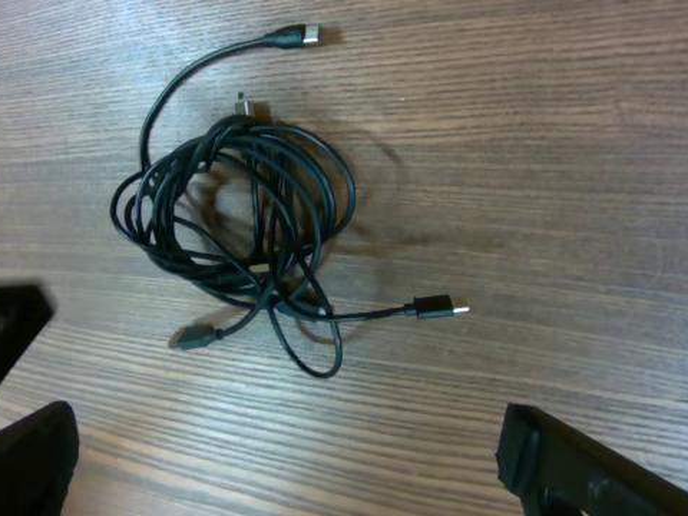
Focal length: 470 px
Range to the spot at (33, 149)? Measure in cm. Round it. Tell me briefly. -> The distance from the camera to the spot at (33, 149) is 29 cm.
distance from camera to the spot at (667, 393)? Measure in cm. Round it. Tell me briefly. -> The estimated depth of the spot at (667, 393) from the camera is 23 cm.
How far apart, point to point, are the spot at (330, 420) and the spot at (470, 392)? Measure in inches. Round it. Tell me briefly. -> From the spot at (330, 420) to the spot at (470, 392) it is 3 in.
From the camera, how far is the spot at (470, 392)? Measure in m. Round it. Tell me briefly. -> Relative to the camera, the spot at (470, 392) sits at a depth of 0.26 m.
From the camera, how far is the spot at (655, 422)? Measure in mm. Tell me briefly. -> Seen from the camera, the spot at (655, 422) lies at a depth of 235 mm.
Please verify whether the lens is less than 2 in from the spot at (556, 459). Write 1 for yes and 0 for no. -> 0
